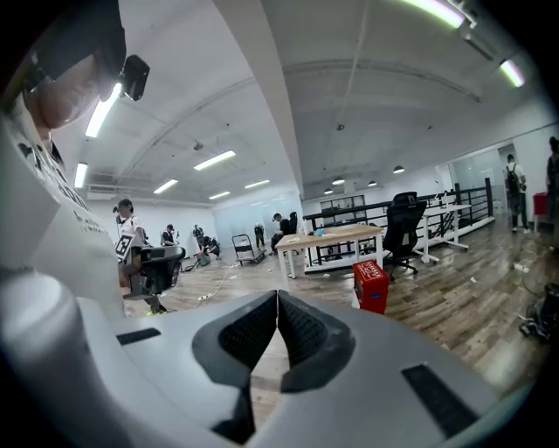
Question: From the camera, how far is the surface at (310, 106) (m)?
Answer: 2.38 m.

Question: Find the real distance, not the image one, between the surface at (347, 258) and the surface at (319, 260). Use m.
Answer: 0.56 m.

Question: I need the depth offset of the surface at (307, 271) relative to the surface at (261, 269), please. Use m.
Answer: -0.73 m.

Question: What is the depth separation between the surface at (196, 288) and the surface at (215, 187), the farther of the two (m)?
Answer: 3.70 m.

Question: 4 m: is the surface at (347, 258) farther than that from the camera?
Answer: No.

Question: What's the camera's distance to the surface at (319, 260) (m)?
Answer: 2.30 m.

